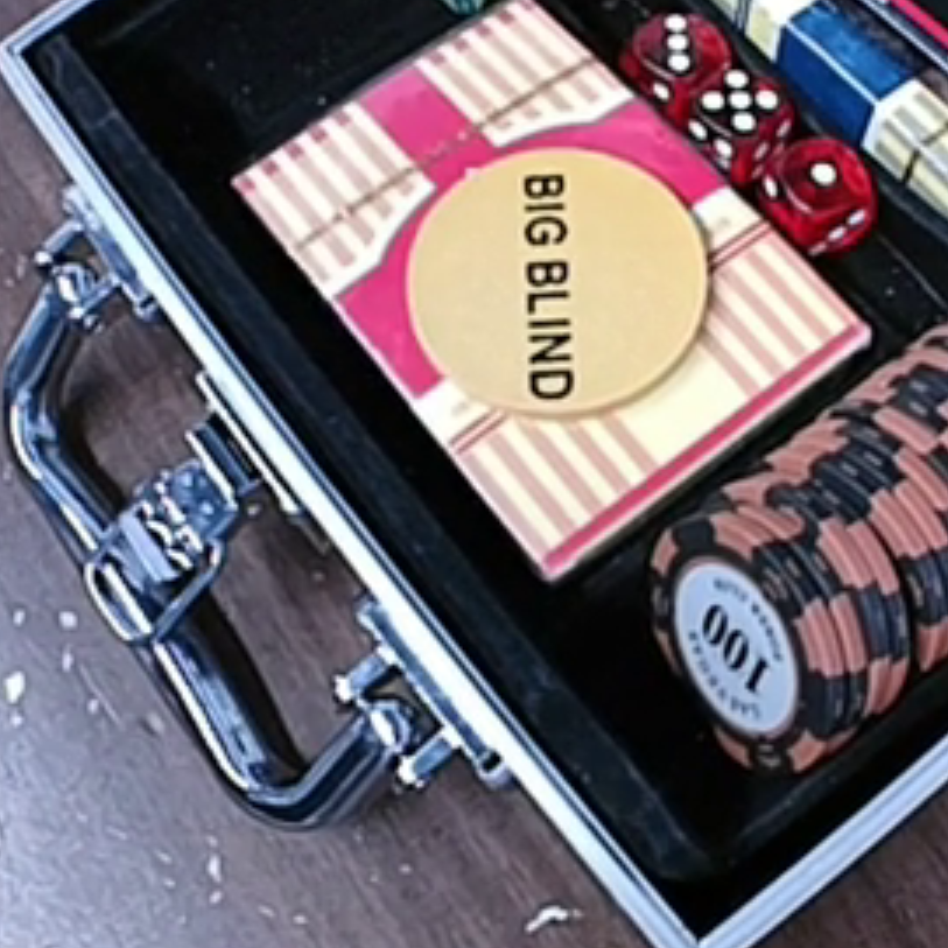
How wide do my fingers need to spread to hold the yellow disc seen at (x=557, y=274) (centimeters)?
4.7 centimeters.

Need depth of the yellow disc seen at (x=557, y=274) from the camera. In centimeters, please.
18.1 centimeters.

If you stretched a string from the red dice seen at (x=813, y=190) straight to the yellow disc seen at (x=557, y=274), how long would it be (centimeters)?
5.3 centimeters.

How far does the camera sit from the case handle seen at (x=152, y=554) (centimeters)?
17.9 centimeters.

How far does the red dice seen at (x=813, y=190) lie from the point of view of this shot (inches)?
7.8 inches.

